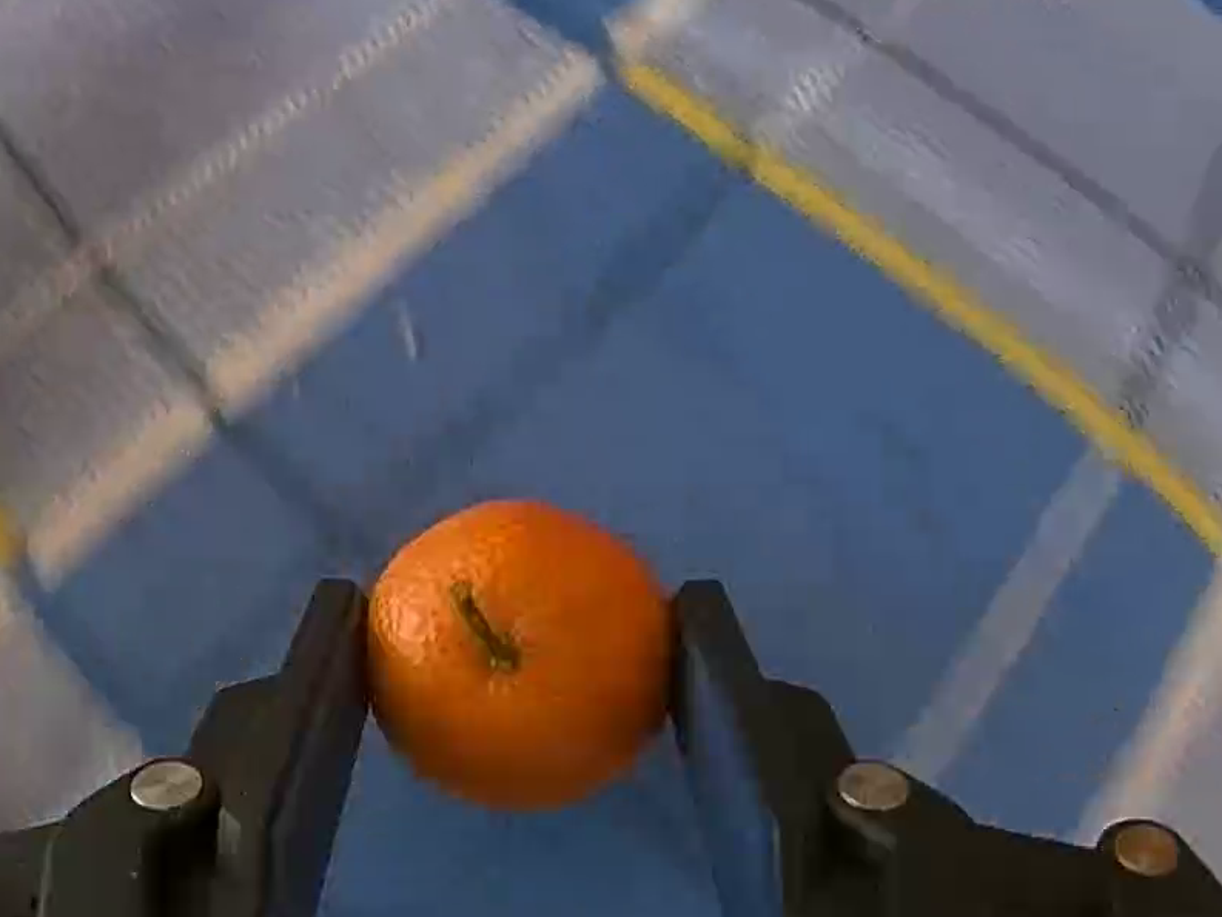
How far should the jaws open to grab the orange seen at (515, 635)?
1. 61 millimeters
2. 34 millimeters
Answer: 2.
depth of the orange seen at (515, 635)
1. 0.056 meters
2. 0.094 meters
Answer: 2.
